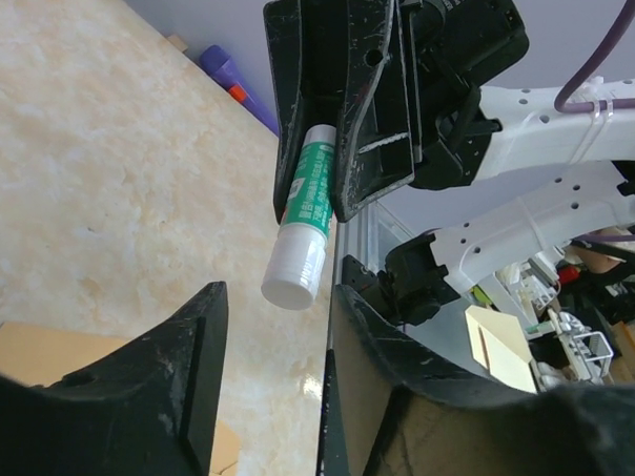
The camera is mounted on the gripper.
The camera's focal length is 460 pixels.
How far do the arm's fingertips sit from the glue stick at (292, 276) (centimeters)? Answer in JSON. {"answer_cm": 1.0}
